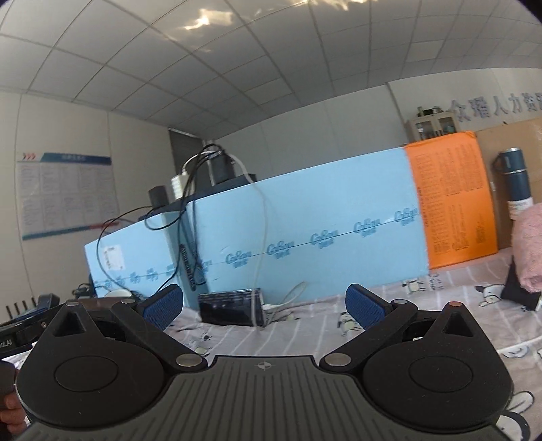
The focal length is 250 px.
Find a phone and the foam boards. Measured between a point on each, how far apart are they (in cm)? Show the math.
Phone: pixel (230, 310), depth ≈ 47.5 cm
Foam boards: pixel (305, 221), depth ≈ 47.6 cm
Offset across the image ≈ 22.7 cm
Depth offset = 47.6 - 47.5 = 0.1 cm
Total distance = √(offset across the image² + depth offset²) = √(22.7² + 0.1²) = 22.7 cm
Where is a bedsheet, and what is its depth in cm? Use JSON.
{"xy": [305, 339], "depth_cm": 34.9}
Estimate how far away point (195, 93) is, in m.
2.733
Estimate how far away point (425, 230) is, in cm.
47.8
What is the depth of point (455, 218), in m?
0.440
